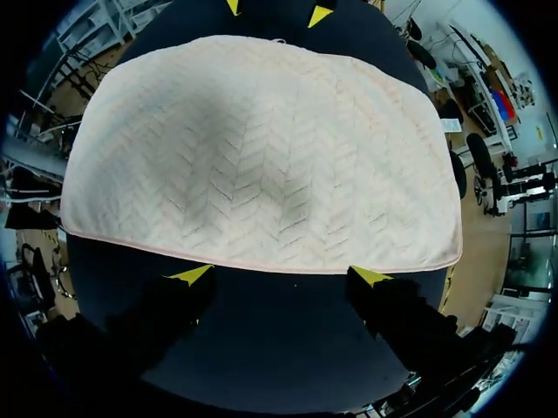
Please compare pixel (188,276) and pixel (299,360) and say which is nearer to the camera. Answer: Pixel (188,276).
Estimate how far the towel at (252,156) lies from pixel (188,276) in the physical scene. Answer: About 5.6 inches.
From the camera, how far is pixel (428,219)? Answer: About 8.2 inches.
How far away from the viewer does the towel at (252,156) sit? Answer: About 7.5 inches.
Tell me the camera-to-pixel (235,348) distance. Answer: About 6.7 inches.
